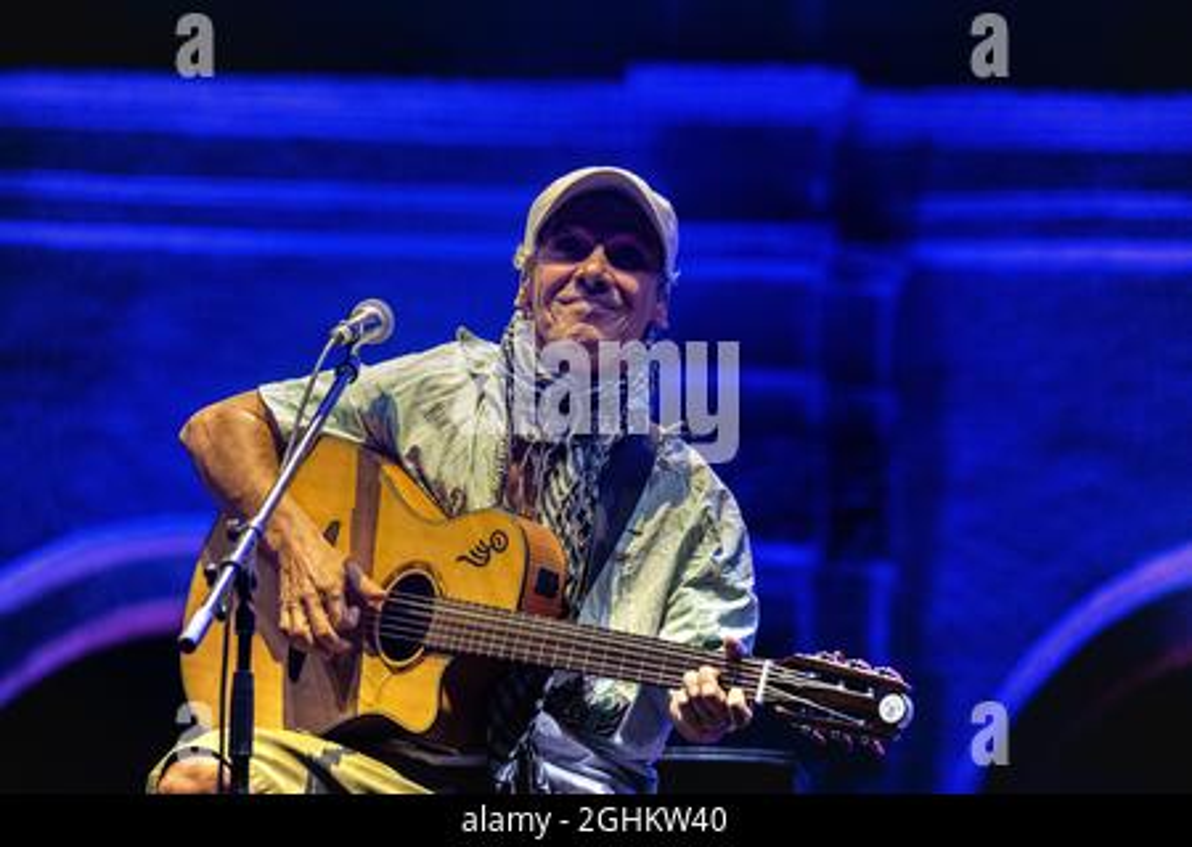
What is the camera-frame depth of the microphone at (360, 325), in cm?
509.8
